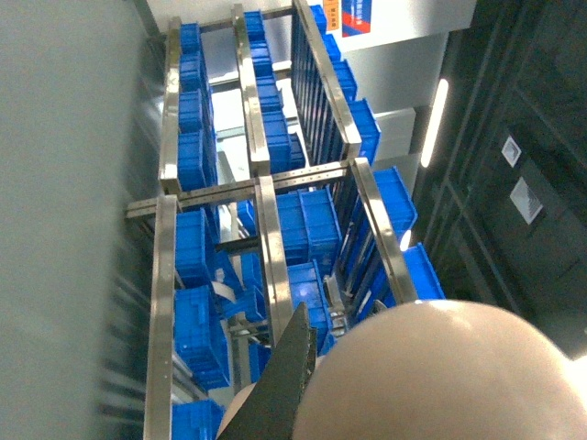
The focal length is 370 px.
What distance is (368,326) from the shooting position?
3.25 inches

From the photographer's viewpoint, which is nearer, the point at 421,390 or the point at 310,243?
the point at 421,390

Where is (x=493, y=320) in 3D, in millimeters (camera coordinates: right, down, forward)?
(38, 19, 74)

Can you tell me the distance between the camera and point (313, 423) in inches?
2.62

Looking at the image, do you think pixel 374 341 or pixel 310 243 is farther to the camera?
pixel 310 243

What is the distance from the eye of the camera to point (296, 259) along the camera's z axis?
1.975 m

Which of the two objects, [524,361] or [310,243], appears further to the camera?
[310,243]

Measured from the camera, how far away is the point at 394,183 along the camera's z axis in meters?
2.017

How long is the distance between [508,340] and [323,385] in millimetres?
36

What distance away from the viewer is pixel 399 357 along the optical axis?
7.1cm

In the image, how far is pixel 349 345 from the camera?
8.0 cm

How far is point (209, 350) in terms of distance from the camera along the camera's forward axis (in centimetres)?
177.8

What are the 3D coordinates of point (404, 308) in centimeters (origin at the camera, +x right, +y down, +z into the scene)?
(2.3, 1.8, 8.3)

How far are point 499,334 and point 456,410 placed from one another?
0.061 feet

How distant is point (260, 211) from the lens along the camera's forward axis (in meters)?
1.919

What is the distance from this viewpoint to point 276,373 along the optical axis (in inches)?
3.20

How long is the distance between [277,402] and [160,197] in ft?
7.083

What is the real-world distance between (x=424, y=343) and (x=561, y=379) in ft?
0.075

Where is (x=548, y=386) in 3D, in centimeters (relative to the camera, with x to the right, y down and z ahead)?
(4.1, 2.7, 6.1)

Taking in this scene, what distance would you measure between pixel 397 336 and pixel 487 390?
0.061 ft

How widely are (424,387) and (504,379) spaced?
0.044ft
